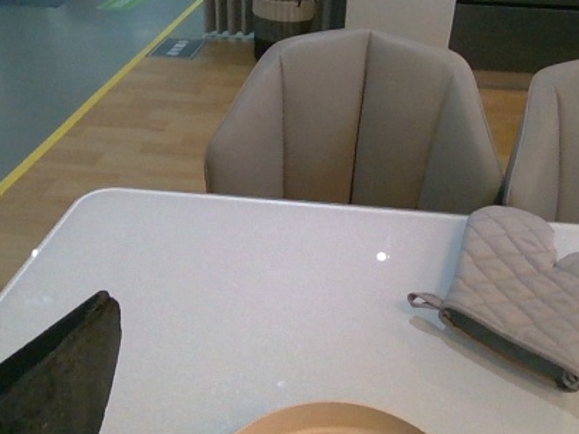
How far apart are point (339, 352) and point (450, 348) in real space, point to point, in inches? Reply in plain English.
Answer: Point (339, 352) and point (450, 348) sit about 4.4 in from each other.
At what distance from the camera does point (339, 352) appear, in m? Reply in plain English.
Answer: Point (339, 352) appears at a camera distance of 0.567 m.
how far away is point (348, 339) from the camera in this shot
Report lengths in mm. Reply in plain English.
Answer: The range from the camera to point (348, 339) is 582 mm.
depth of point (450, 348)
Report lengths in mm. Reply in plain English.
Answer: Measured from the camera, point (450, 348) is 569 mm away.
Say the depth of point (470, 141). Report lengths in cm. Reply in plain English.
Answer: The z-distance from the camera to point (470, 141) is 84.2 cm.
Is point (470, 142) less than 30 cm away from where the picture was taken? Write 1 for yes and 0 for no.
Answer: 0
